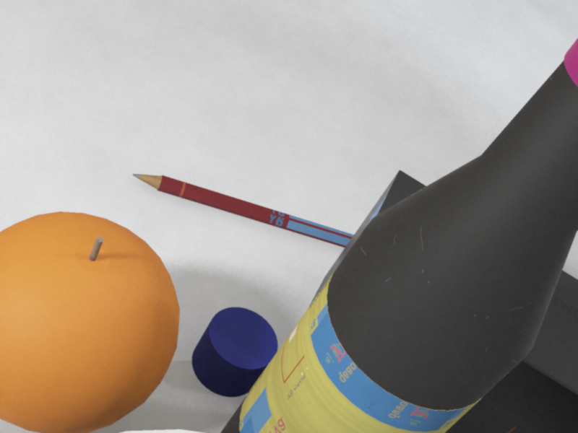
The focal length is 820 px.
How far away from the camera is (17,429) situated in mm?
307

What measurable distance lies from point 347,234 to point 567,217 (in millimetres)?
244

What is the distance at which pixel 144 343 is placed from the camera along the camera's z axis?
0.28 meters

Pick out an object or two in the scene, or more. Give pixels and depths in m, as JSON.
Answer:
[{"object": "pencil", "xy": [246, 209], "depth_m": 0.428}]

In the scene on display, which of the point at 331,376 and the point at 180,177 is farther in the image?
the point at 180,177

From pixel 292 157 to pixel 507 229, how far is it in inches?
11.16

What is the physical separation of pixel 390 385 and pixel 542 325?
12.9 centimetres

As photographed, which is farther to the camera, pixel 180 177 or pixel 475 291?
pixel 180 177

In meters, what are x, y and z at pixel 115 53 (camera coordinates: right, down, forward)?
(-0.102, -0.096, 0.482)

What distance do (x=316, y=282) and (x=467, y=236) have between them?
0.21m

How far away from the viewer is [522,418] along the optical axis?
0.34 m

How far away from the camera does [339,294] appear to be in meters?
0.24

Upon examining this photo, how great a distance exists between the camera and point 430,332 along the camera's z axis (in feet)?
0.72

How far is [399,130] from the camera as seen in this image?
55.0 centimetres

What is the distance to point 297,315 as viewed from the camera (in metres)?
0.40

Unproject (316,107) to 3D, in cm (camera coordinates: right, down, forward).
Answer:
(1.7, -7.0, 52.9)

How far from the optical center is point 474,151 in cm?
57.1

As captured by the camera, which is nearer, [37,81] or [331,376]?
[331,376]
